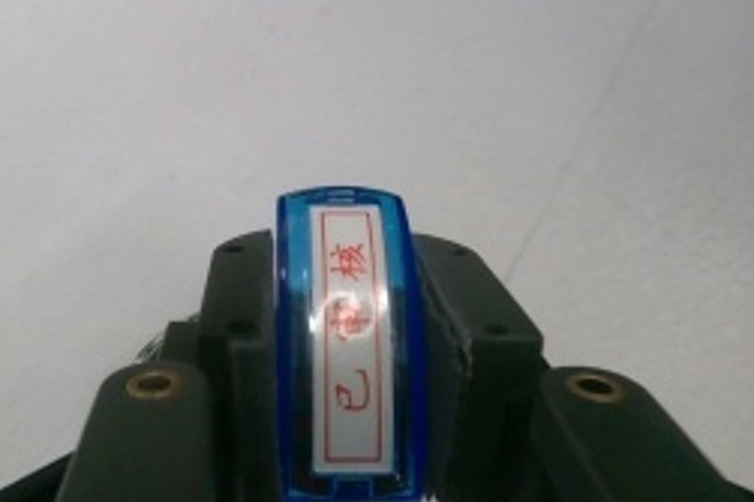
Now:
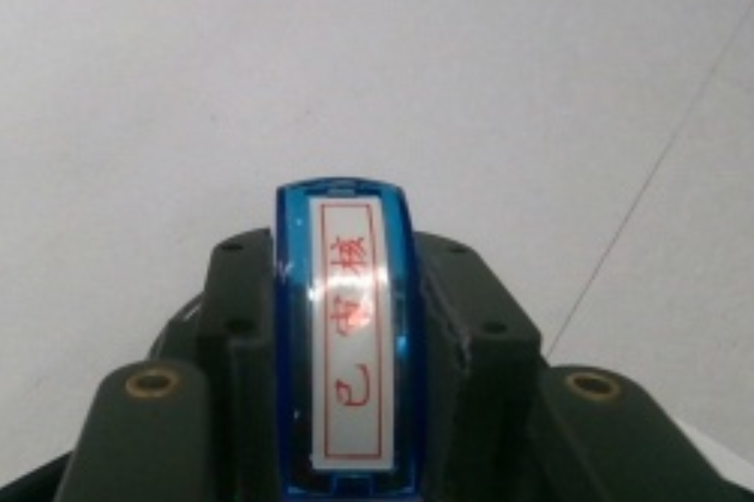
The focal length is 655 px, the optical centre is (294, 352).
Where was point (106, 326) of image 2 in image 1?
[79, 354]
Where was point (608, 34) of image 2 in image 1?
[496, 137]
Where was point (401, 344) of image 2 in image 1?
moved
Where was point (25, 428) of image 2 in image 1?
[3, 443]
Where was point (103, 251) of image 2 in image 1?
[76, 287]
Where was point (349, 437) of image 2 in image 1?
moved
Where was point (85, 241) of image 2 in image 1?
[59, 278]
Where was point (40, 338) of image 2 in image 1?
[17, 362]
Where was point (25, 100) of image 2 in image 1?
[2, 147]
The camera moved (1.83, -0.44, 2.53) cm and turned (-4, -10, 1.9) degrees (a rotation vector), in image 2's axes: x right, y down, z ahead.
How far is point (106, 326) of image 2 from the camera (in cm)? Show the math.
Match in image 1: (79, 354)
Lens distortion: small
Without the rotation = (79, 354) rotated by (4, 10, -1.9) degrees = (199, 314)
Parallax in x = 199 − 106 = 93 px
Pixels from centre = 199 − 294 = -95 px
Depth = (focal length × move right − pixels from centre × move ahead) / parallax = (655 × 1.83 − (-95) × 2.53) / 93 = (1198.65 − (-240.35)) / 93 = 1439 / 93 = 15.5 cm
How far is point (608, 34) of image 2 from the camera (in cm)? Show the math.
Match in image 1: (496, 137)
Lens distortion: small
Without the rotation = (496, 137) rotated by (4, 10, -1.9) degrees = (629, 57)
Parallax in y = 57 − 34 = 23 px
Pixels from centre = 57 − 352 = -295 px
Depth = (focal length × move down − pixels from centre × move ahead) / parallax = (655 × (-0.44) − (-295) × 2.53) / 23 = (-288.2 − (-746.35)) / 23 = 458.15 / 23 = 19.9 cm
